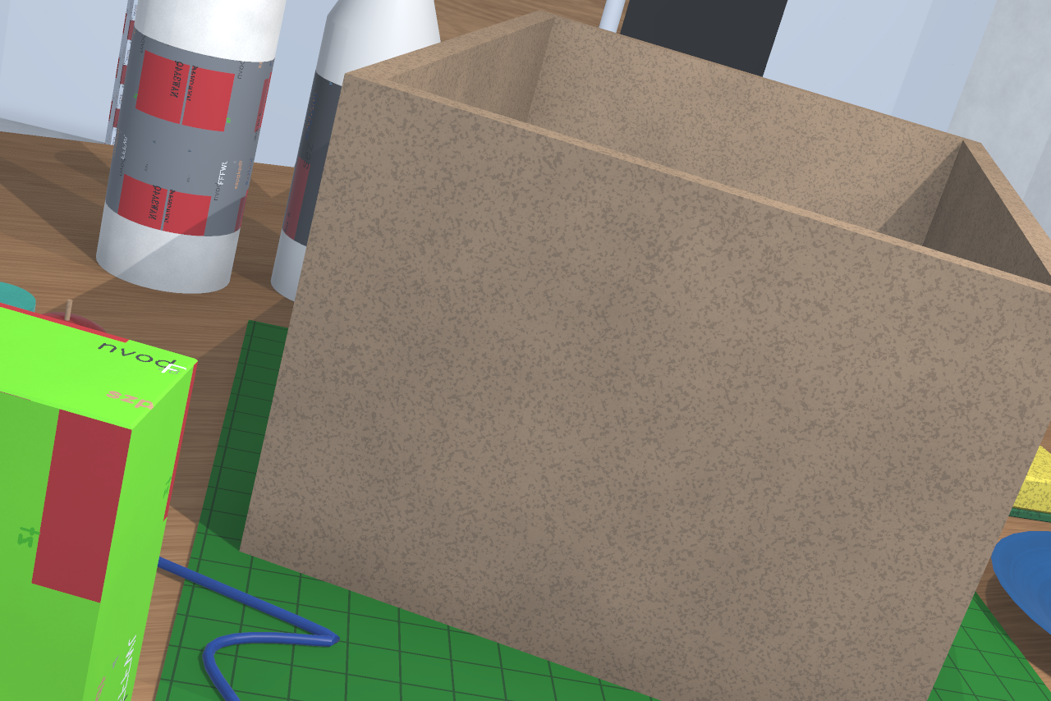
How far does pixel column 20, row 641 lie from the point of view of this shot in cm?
39 cm

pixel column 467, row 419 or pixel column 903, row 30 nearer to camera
Pixel column 467, row 419

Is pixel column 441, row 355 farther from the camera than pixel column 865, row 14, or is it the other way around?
Pixel column 865, row 14

